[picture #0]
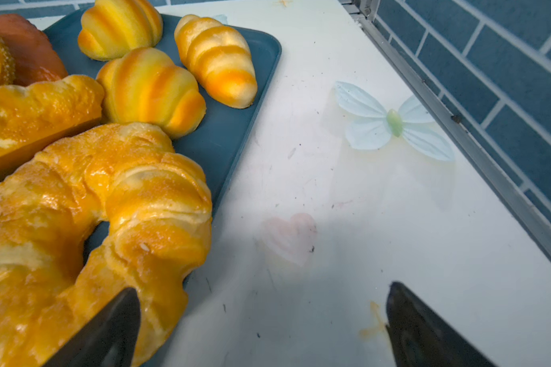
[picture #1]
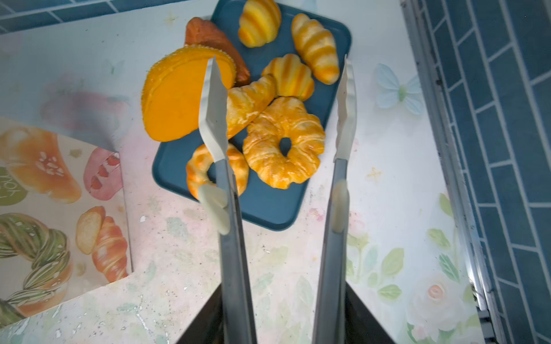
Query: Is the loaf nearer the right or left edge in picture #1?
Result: left
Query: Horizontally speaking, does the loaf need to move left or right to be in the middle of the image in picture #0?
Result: right
